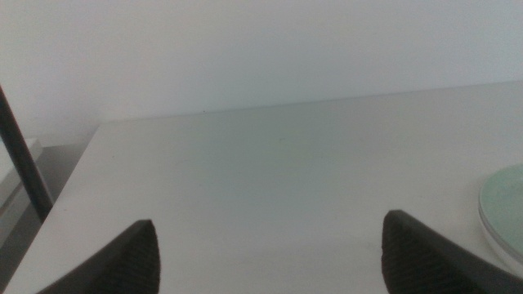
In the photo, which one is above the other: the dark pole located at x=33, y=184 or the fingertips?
the dark pole located at x=33, y=184
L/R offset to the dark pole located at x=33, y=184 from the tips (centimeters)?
left 26.0
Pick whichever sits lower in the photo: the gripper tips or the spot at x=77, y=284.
the spot at x=77, y=284
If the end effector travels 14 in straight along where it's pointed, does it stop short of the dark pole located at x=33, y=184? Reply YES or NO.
NO
